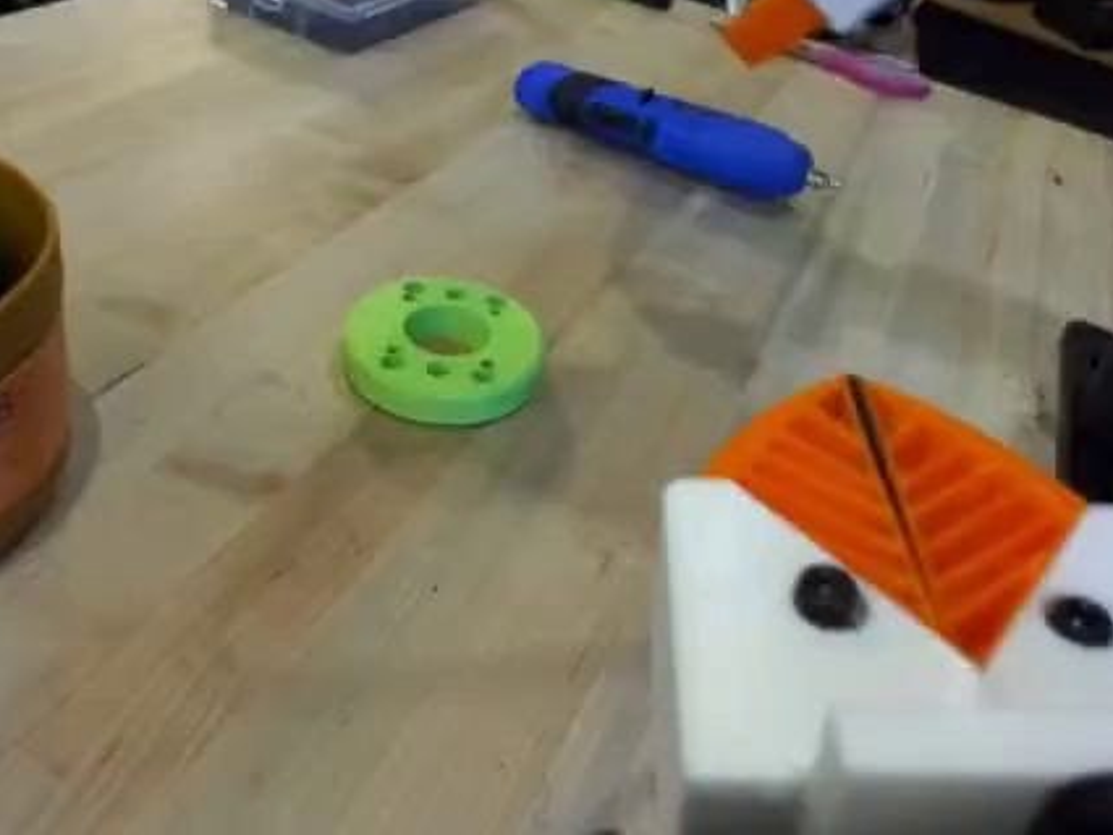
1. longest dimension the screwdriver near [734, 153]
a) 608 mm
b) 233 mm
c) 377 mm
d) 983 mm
b) 233 mm
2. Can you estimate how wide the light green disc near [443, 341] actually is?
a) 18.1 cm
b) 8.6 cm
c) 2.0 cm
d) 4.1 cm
b) 8.6 cm
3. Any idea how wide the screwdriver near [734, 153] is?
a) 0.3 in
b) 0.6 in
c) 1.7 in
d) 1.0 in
c) 1.7 in
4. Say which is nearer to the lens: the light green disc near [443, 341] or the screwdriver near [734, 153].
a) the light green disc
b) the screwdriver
a) the light green disc
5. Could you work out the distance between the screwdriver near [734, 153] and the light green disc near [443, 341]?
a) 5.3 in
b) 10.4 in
b) 10.4 in
